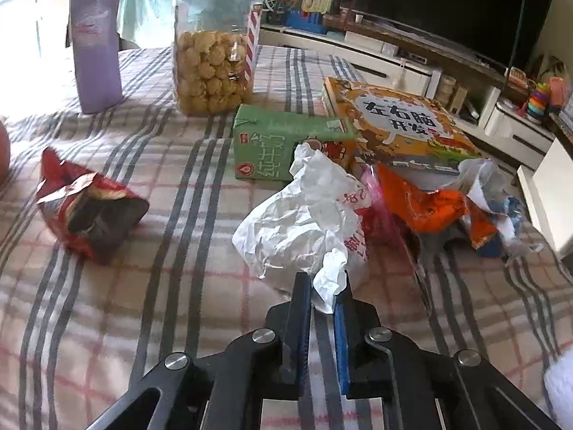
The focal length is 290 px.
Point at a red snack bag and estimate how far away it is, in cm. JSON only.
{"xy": [85, 210], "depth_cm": 11.4}
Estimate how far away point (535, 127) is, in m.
1.212
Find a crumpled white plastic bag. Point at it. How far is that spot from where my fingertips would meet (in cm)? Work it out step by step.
Where the fingertips would meet: pixel (321, 283), depth ≈ 13.1 cm
Crumpled white plastic bag: pixel (303, 224), depth ≈ 12.3 cm
Forward = object depth - fingertip depth = 12.3 - 13.1 = -0.8 cm
Right of the fingertips ≈ -0.7 cm
Down from the fingertips ≈ -2.8 cm
Total distance = √(forward² + right² + down²) = √((-0.8)² + (-0.7)² + (-2.8)²) = 3.0 cm
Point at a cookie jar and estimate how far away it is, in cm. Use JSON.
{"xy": [215, 42], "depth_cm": 23.5}
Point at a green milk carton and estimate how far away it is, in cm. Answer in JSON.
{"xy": [280, 142], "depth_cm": 19.8}
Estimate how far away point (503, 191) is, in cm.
16.0
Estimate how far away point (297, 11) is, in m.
1.548
